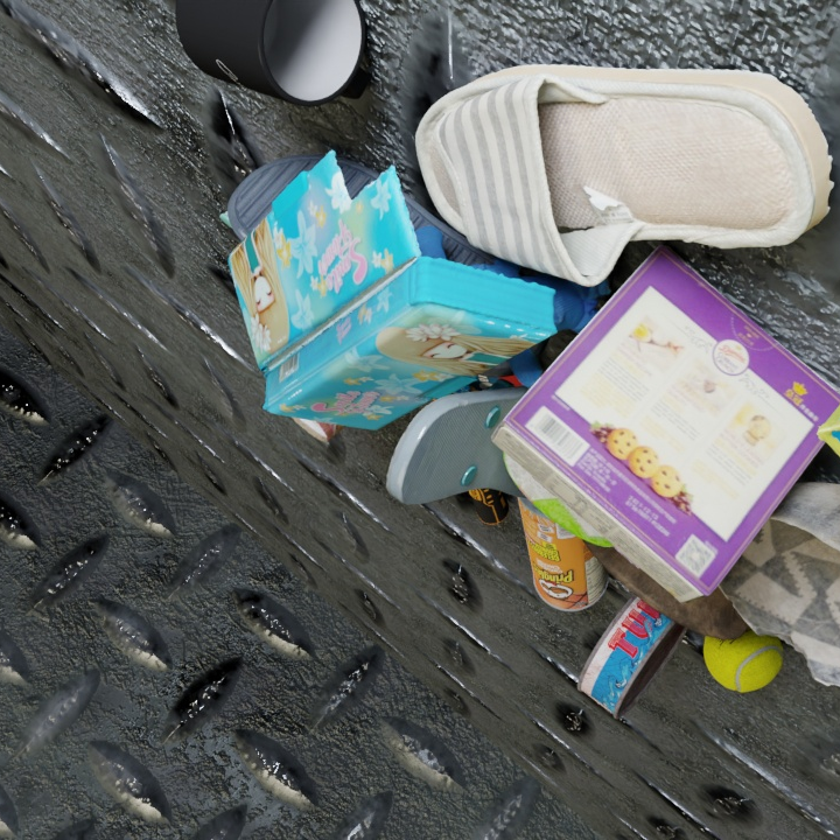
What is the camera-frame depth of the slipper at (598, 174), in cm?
55.7
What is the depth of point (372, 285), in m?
0.62
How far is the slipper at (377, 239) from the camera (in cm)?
79.1
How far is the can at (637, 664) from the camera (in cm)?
98.7
